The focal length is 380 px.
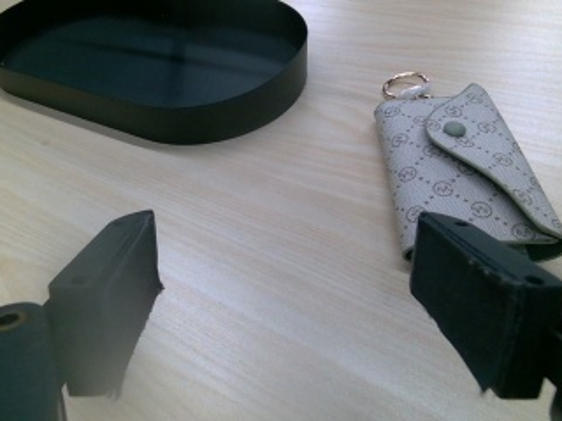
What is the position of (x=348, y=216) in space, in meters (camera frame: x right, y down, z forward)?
(0.034, 0.003, 0.199)

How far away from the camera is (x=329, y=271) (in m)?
0.180

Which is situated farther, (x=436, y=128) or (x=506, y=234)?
(x=436, y=128)

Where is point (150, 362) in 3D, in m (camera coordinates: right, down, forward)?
(-0.055, 0.064, 0.156)

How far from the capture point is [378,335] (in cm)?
16.0

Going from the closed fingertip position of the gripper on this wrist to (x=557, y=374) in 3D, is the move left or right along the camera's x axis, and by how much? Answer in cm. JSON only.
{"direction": "right", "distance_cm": 4.8}

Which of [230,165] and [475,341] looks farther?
[230,165]

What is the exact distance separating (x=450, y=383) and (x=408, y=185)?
0.086 metres

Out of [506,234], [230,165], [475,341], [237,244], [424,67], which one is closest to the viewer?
[475,341]

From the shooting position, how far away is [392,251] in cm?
18.5

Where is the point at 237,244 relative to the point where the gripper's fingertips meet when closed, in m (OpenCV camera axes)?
(-0.022, 0.009, 0.079)

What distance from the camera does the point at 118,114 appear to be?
0.787 feet

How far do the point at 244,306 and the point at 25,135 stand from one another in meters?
0.213

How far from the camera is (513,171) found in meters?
0.179

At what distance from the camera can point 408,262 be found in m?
0.181

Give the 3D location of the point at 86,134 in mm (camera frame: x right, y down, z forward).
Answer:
(-136, -53, 255)

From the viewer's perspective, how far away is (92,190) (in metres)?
0.221

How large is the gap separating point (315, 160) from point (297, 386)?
0.414 feet

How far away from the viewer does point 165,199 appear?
0.213 metres

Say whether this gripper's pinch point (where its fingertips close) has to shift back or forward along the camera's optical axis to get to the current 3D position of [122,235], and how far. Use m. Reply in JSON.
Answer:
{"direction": "back", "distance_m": 0.030}

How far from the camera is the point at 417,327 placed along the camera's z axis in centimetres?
16.2

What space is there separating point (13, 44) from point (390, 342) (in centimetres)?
40.8

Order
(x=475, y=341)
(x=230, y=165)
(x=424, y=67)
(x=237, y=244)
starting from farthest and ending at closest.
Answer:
(x=424, y=67), (x=230, y=165), (x=237, y=244), (x=475, y=341)

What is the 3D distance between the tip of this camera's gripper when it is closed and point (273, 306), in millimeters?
67

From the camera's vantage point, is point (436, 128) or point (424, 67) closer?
point (436, 128)

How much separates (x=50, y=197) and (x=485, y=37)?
1.082 feet

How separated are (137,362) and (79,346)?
102 mm
